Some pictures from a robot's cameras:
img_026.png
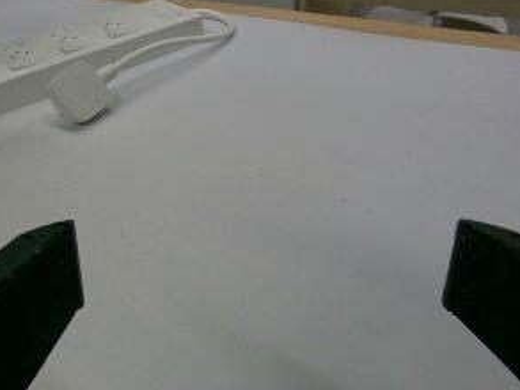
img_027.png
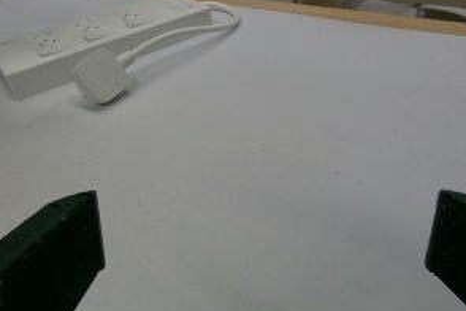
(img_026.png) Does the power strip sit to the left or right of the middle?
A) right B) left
B
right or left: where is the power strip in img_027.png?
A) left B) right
A
